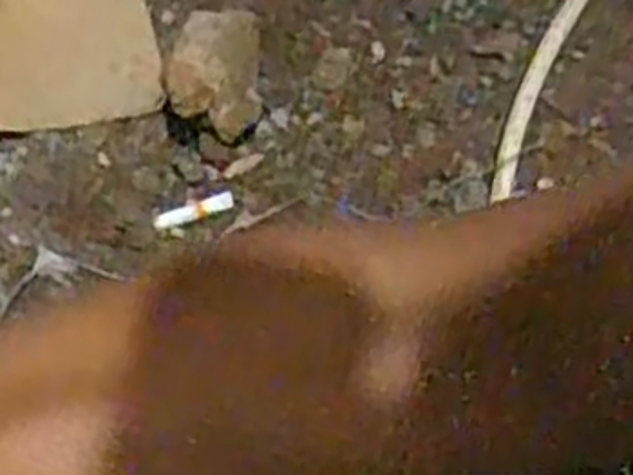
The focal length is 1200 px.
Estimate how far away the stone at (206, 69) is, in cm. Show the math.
Edges: (225, 10), (226, 144)
Real size ≈ 6.9 cm
Size in pixels = √((226 − 225)² + (144 − 10)²) = 134 px
Distance from the camera = focal length × real size ÷ size in pixels = 1200 × 6.9 ÷ 134 = 61.8 cm
